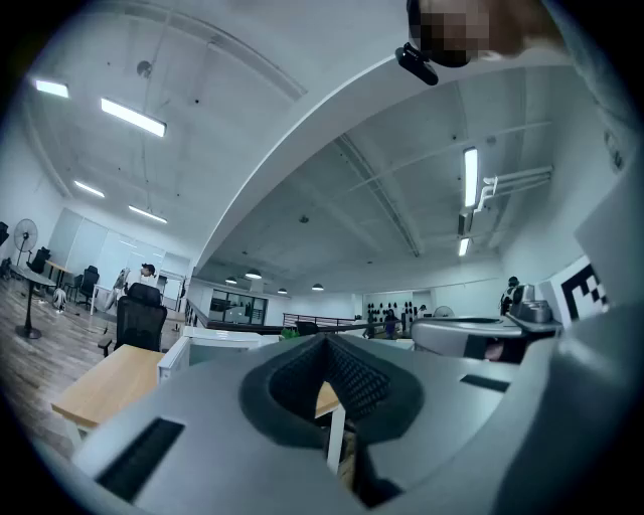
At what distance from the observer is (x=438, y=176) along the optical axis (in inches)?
77.75

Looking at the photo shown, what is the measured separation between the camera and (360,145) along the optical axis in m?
1.762

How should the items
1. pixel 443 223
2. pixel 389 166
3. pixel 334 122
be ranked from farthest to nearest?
pixel 443 223
pixel 389 166
pixel 334 122

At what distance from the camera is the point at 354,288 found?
515.2 centimetres

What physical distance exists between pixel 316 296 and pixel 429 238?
4255mm

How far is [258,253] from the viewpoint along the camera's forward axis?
4.441 meters

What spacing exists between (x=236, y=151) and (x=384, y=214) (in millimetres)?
2899

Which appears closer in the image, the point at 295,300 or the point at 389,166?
the point at 389,166

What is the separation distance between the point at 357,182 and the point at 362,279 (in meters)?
3.555

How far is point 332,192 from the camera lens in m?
2.537

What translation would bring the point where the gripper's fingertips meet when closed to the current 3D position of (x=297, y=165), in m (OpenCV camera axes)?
(-0.195, -0.736, 0.897)

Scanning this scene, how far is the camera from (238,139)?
1.513 meters

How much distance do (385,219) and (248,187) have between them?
2867mm

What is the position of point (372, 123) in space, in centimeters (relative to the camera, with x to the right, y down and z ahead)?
(61.2, -165.8, 144.9)

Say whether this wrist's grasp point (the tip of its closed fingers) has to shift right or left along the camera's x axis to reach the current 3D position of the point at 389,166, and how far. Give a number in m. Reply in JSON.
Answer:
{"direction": "right", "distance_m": 1.016}

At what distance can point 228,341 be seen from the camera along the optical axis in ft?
1.839

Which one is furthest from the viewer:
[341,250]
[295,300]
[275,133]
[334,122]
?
[295,300]

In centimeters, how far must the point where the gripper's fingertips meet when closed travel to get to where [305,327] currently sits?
157.1

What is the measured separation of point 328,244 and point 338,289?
1928 millimetres

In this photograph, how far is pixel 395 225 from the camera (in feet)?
10.819

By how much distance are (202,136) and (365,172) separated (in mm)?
2419

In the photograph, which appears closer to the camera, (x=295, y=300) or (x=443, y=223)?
(x=443, y=223)

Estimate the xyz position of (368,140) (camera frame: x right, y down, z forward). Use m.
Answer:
(0.609, -1.567, 1.674)

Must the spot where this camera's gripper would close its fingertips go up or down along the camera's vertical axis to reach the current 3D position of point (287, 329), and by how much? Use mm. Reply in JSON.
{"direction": "down", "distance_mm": 478}

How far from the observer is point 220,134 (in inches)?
55.63

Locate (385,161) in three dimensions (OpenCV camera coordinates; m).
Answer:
(0.935, -1.441, 1.940)

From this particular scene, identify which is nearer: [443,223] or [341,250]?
[443,223]
